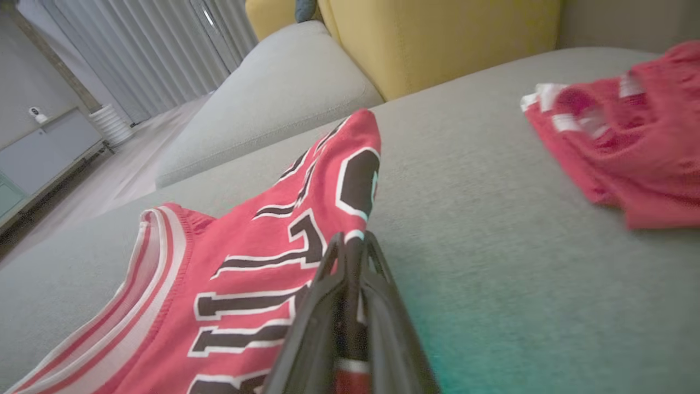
- Work out which of pixel (61, 78) and pixel (112, 71) is closer to the camera.
- pixel (61, 78)
- Between pixel (50, 301) and pixel (165, 95), which is nearer the lens?
- pixel (50, 301)
- I wonder if pixel (436, 282) is further away from the camera than pixel (428, 154). (yes/no)
- no
- Report the depth value at pixel (237, 45). No need to be exact.
- about 3.1 m
- Based on this photo, what's the distance between pixel (165, 95) and pixel (436, 282)? No need to be exact.
- about 4.2 m
- What distance is there between pixel (112, 71) and pixel (428, 154)? No need to be exact.
- about 4.3 m
- Kindly provide the distance between pixel (50, 301) and pixel (237, 45). No need to be exact.
- about 3.7 m
